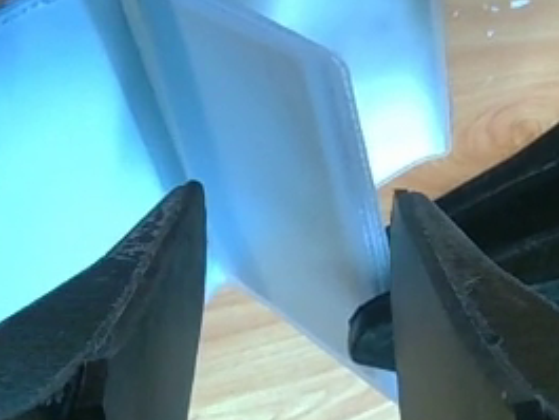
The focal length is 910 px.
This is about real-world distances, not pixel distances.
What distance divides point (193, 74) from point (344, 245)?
0.142ft

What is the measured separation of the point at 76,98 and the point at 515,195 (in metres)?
0.086

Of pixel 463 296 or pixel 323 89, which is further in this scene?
pixel 323 89

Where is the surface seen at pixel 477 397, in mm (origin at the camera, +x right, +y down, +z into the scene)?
(17, 16, 79)

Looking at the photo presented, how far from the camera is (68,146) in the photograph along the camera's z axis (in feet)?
0.604

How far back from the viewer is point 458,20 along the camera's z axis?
25.1cm

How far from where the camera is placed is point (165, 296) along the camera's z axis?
104 mm

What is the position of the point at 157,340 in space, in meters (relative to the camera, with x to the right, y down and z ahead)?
(-0.013, 0.013, 0.096)

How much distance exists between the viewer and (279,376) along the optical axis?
0.281m

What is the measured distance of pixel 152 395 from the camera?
3.76 inches

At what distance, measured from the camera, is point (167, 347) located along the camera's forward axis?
0.348ft

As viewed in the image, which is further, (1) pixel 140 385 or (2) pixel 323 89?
(2) pixel 323 89

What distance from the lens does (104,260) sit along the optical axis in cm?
11.1

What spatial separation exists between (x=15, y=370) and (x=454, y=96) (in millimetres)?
206

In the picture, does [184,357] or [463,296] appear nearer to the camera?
[463,296]

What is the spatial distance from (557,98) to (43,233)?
0.599ft

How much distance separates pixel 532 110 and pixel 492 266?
0.645 feet

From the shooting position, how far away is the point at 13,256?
0.191 m

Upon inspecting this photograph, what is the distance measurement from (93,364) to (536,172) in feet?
0.344

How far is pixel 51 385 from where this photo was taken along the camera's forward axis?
76mm

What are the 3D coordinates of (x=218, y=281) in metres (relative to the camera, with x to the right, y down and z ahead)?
(-0.015, 0.018, 0.235)
